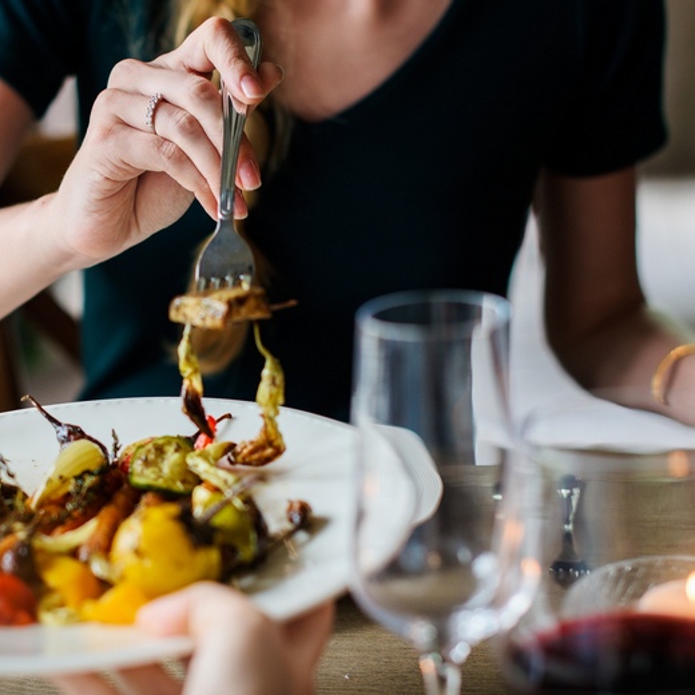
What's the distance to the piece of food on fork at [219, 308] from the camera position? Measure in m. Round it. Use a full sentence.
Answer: The piece of food on fork at [219, 308] is at a depth of 0.89 metres.
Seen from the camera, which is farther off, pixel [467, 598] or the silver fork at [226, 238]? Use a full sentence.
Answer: In this photo, of pixel [467, 598] and the silver fork at [226, 238], the more distant one is the silver fork at [226, 238].
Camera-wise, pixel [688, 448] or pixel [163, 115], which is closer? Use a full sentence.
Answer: In the depth comparison of pixel [688, 448] and pixel [163, 115], the closer one is pixel [688, 448].
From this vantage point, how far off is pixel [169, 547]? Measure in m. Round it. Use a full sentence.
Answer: From the viewpoint of this photo, pixel [169, 547] is 0.78 metres away.
